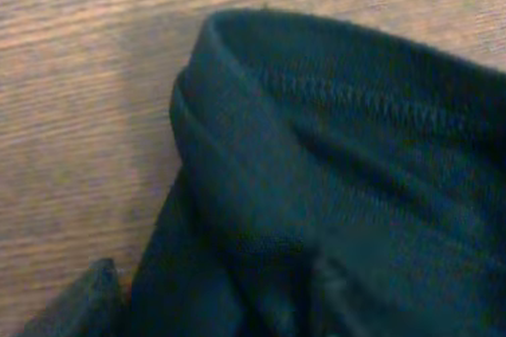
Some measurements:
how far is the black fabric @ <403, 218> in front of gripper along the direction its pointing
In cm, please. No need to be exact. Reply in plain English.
The gripper's remaining advance to be level with the black fabric @ <403, 218> is 1 cm.
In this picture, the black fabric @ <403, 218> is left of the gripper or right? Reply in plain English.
The black fabric @ <403, 218> lies to the gripper's right.
